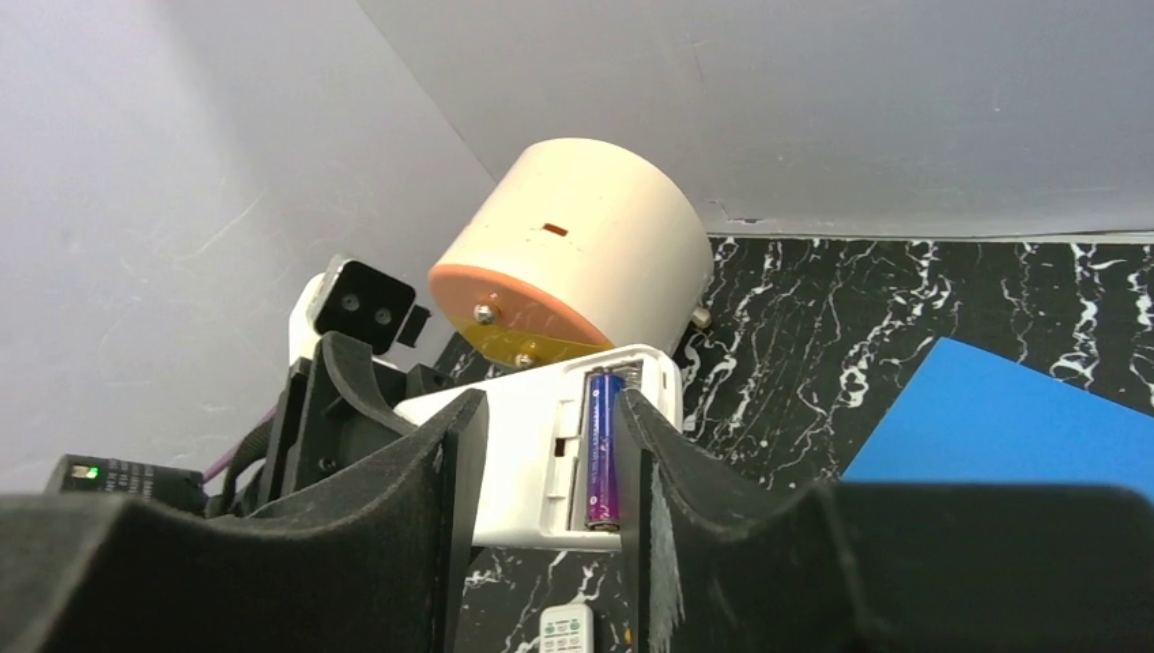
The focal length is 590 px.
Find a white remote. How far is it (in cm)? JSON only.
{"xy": [566, 619], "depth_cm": 52.1}
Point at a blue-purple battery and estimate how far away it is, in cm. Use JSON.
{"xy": [599, 418], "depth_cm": 16.0}
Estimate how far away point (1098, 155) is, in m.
0.48
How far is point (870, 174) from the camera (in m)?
0.60
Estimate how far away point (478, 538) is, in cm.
16.9
